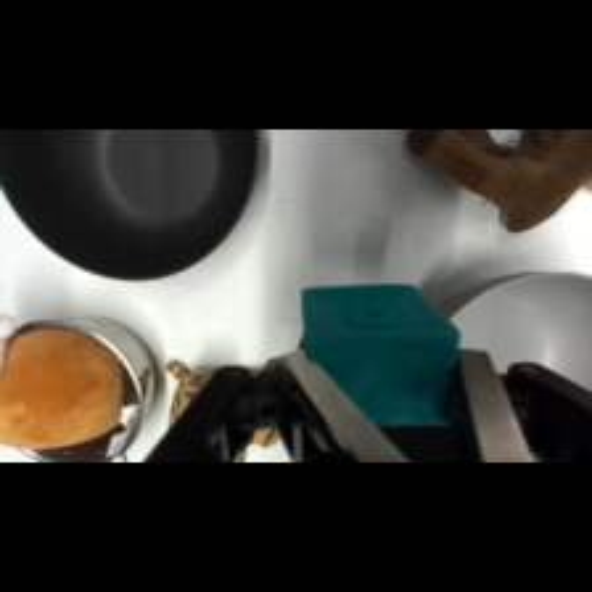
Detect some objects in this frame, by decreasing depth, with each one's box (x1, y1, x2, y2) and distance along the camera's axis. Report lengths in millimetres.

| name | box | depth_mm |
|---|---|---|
| metal pot | [16, 320, 156, 462] | 268 |
| black bowl | [0, 130, 259, 280] | 265 |
| brown plush toy | [410, 130, 592, 233] | 216 |

